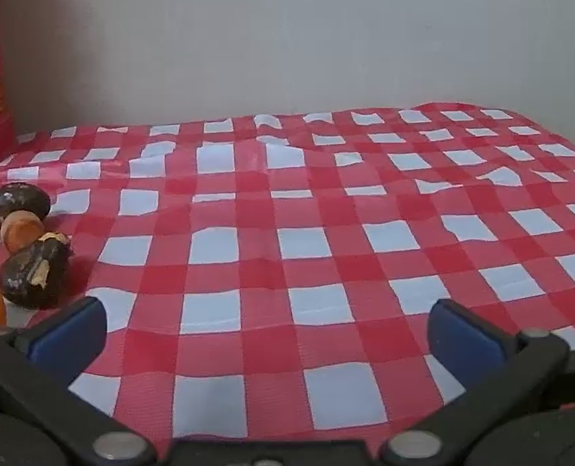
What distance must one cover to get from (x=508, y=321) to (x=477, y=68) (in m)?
0.436

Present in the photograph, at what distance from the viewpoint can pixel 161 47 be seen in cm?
51.9

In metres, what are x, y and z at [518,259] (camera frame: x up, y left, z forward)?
(-0.019, -0.146, 0.294)

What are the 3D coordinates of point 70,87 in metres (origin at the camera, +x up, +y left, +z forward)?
(0.165, 0.251, 0.523)

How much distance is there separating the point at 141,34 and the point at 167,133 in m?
0.123

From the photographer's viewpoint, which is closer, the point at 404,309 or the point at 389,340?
the point at 389,340

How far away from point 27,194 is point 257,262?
165 mm

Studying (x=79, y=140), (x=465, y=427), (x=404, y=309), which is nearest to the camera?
(x=465, y=427)

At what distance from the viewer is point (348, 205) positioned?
0.362 metres

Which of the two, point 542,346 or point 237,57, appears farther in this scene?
point 237,57

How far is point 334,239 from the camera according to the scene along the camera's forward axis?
1.056 feet

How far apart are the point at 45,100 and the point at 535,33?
2.049ft

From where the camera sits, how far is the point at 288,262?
300 mm

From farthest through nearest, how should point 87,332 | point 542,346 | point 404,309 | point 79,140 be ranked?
point 79,140, point 404,309, point 87,332, point 542,346

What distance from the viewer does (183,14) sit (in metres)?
0.505

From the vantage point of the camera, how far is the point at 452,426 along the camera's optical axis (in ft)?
0.210

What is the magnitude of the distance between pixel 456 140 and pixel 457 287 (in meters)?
0.253

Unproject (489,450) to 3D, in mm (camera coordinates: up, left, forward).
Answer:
(-29, -26, 57)

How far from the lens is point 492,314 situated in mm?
251

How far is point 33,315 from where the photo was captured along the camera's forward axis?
9.62 inches

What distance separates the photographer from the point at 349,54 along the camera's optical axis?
551 mm

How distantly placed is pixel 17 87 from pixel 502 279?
0.541 meters

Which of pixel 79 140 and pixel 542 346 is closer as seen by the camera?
pixel 542 346
